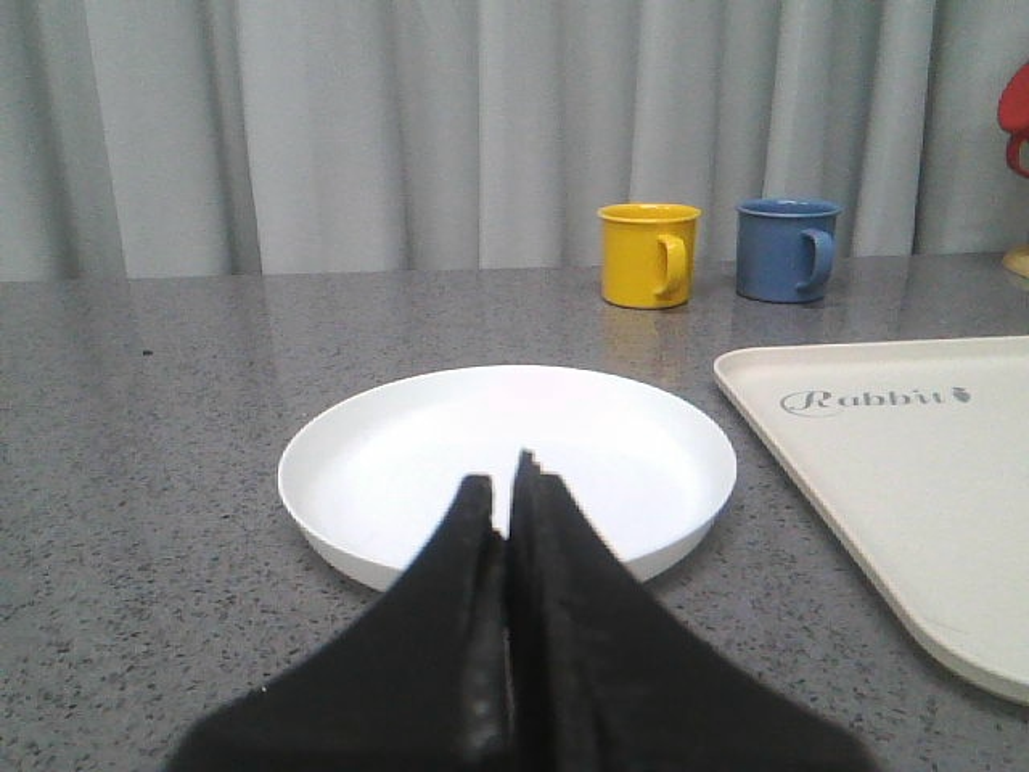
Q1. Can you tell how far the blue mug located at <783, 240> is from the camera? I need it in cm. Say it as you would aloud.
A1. Fifty-seven centimetres

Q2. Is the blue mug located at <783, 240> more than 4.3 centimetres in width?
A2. Yes

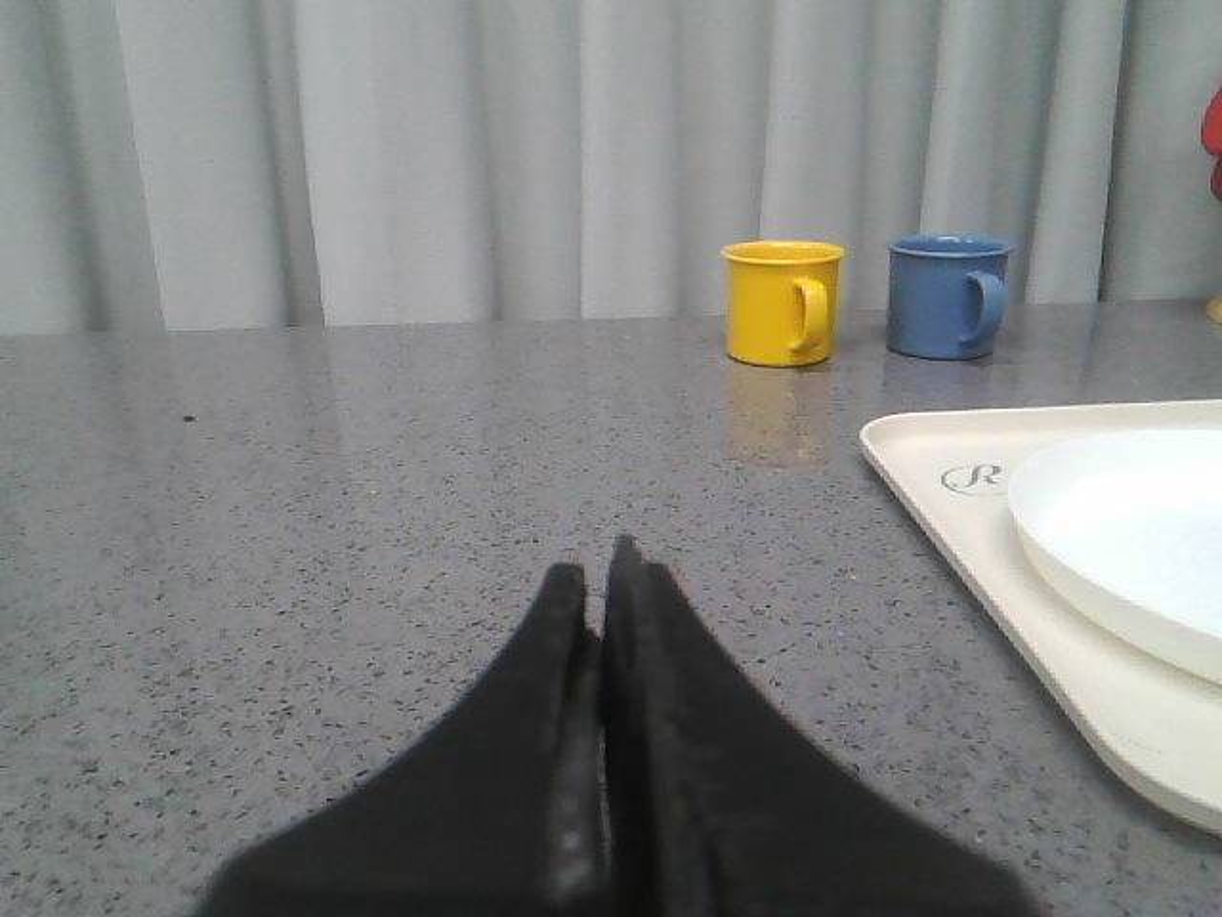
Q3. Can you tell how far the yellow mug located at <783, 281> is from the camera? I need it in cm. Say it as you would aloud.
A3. Fifty-five centimetres

